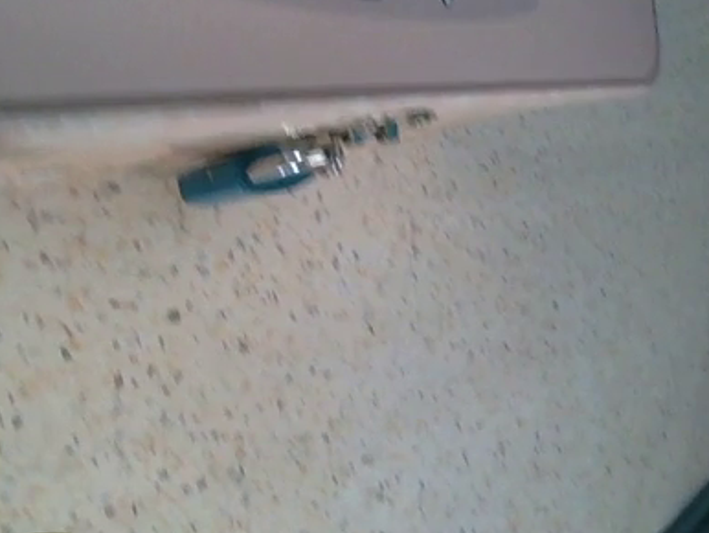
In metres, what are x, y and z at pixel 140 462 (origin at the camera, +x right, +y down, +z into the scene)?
(-0.055, 0.050, 0.180)

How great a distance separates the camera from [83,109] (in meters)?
0.088

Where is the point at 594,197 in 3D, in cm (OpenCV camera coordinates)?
(12.4, -3.5, 37.1)

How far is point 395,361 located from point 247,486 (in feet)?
0.242

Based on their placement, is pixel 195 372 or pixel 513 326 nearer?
pixel 195 372

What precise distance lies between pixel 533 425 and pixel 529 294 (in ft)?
0.191

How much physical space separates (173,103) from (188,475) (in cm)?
12.3

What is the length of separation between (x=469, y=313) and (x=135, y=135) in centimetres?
20.7

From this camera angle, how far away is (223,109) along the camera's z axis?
0.340ft

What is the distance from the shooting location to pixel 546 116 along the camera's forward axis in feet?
1.120

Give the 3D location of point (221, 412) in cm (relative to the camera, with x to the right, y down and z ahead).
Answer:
(-3.7, 4.1, 19.9)

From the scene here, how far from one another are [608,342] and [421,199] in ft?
0.542

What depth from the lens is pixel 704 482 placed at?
0.465m

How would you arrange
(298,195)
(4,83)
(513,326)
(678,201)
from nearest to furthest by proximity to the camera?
(4,83), (298,195), (513,326), (678,201)

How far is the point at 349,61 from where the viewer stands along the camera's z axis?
12.2 cm

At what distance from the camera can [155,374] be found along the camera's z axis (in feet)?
0.608

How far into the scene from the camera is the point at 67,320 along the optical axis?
170 millimetres

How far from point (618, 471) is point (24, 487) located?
0.311 metres

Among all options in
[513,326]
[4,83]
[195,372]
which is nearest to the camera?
[4,83]

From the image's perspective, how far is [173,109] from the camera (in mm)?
97

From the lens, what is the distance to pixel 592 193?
0.370m

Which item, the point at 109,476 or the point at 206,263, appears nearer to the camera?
the point at 109,476

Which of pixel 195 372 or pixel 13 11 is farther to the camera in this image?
pixel 195 372
